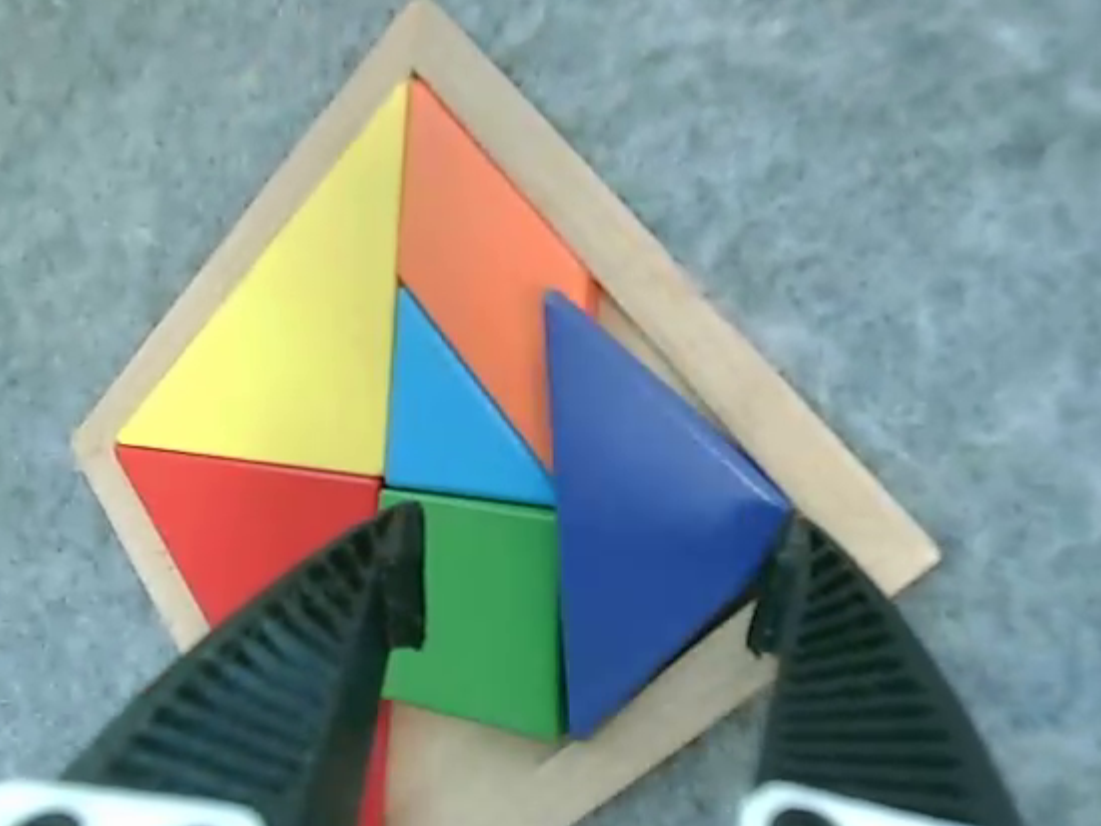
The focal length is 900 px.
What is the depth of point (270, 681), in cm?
9.1
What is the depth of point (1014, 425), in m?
0.114
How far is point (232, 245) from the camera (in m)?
0.174
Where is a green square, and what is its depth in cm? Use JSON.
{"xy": [484, 615], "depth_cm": 14.2}
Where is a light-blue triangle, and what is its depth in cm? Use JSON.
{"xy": [444, 413], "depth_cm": 14.6}
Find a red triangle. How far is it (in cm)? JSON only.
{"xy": [236, 525], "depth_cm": 16.8}
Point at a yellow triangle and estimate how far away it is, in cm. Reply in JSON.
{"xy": [284, 335], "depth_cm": 16.4}
